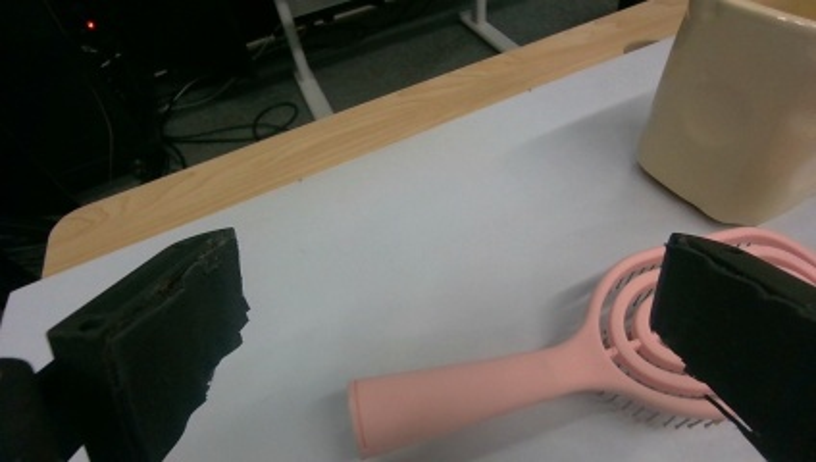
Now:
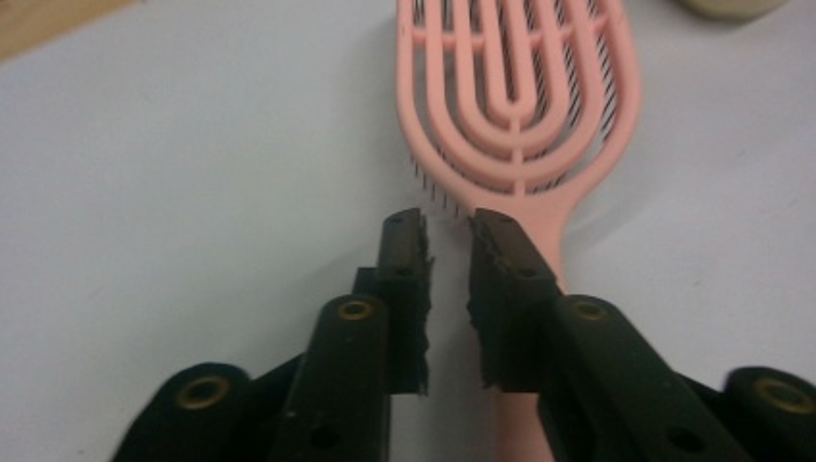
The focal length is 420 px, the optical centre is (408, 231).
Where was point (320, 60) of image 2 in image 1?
[432, 233]
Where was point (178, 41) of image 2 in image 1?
[327, 210]
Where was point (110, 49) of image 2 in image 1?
[277, 212]
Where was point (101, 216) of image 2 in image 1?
[269, 337]
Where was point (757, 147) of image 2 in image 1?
hidden
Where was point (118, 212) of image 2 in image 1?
[283, 335]
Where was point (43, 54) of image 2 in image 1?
[229, 213]
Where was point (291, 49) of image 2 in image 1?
[411, 223]
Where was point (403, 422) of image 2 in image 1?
out of view
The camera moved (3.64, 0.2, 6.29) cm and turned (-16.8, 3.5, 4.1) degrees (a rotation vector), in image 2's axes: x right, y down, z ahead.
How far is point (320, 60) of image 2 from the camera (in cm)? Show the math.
In image 1: (432, 233)
Lens distortion: small
Corrected for the turn = (432, 233) rotated by (16.8, -3.5, -4.1) degrees = (402, 106)
Disparity in x = 402 − 320 = 82 px
Pixels from centre = 402 − 408 = -6 px
Depth = (focal length × move right − pixels from centre × move ahead) / disparity = (420 × 3.64 − (-6) × 6.29) / 82 = (1528.8 − (-37.74)) / 82 = 1566.54 / 82 = 19.1 cm
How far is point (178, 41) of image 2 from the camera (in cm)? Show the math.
In image 1: (327, 210)
Lens distortion: small
Corrected for the turn = (327, 210) rotated by (16.8, -3.5, -4.1) degrees = (288, 87)
Disparity in x = 288 − 178 = 110 px
Pixels from centre = 288 − 408 = -120 px
Depth = (focal length × move right − pixels from centre × move ahead) / disparity = (420 × 3.64 − (-120) × 6.29) / 110 = (1528.8 − (-754.8)) / 110 = 2283.6 / 110 = 20.8 cm
